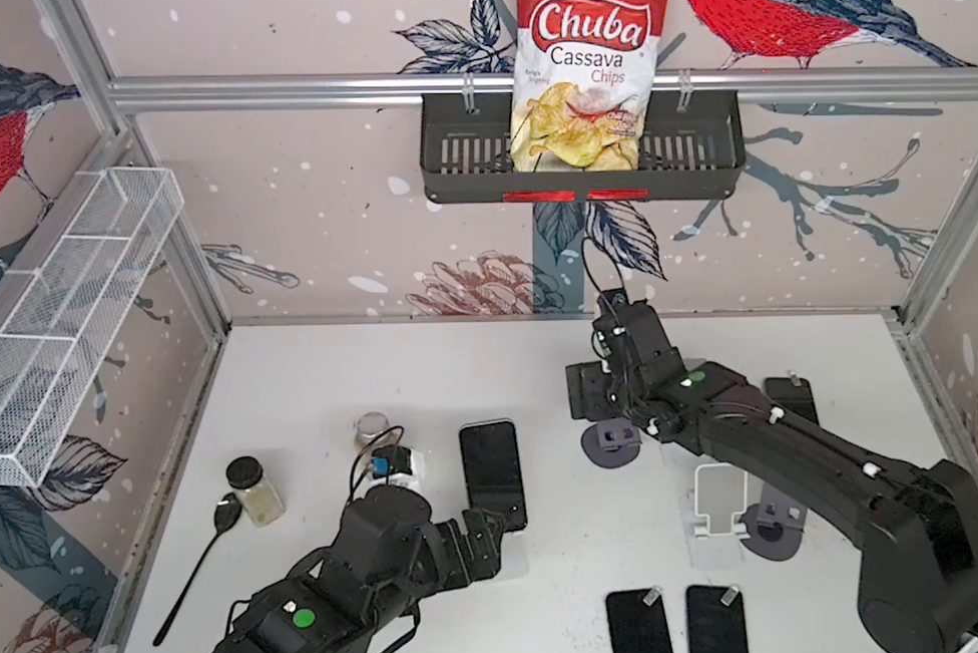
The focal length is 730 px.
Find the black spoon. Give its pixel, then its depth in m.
(227, 510), 0.994 m
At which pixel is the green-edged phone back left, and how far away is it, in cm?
(492, 462), 89.9 cm
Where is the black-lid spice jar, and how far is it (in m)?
(261, 502), 0.943 m
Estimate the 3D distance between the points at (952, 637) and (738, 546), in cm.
44.6
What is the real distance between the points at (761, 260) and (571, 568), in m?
0.610
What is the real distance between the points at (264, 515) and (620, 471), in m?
0.494
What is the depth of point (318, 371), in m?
1.181
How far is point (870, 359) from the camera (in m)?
1.188
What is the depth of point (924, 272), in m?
1.206
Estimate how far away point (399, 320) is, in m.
1.264
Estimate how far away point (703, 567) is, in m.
0.939
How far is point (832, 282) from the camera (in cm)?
123.0
